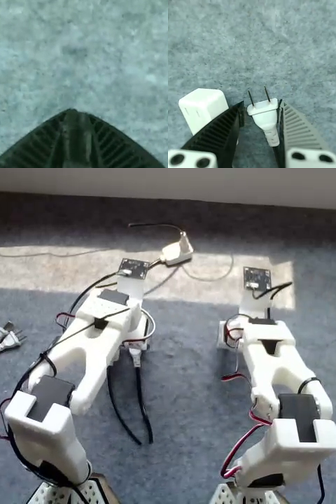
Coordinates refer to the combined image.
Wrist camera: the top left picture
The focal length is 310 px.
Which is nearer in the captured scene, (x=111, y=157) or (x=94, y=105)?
(x=111, y=157)

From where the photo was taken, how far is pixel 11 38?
11.8cm

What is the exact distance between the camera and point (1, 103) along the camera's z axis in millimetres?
122

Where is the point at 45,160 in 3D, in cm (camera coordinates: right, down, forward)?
(-1.2, 2.3, 9.5)

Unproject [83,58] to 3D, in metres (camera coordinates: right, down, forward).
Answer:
(0.000, -0.010, 0.116)

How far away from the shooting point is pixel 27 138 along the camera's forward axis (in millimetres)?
104

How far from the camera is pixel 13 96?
0.397 feet

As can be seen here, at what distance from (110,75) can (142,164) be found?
0.120ft

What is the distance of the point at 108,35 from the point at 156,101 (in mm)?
31

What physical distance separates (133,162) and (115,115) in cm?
2.8

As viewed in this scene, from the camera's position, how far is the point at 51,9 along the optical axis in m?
0.114

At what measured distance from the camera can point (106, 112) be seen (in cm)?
11.8

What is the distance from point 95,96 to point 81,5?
0.114ft

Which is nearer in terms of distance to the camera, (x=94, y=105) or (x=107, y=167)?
(x=107, y=167)

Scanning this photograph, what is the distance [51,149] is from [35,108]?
0.026 m

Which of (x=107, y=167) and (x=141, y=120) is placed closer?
(x=107, y=167)

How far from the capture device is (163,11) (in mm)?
110

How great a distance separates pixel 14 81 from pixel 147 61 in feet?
0.169

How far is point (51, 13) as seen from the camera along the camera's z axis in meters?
0.115

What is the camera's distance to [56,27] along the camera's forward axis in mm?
115

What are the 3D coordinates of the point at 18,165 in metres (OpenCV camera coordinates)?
(-0.019, 0.024, 0.093)
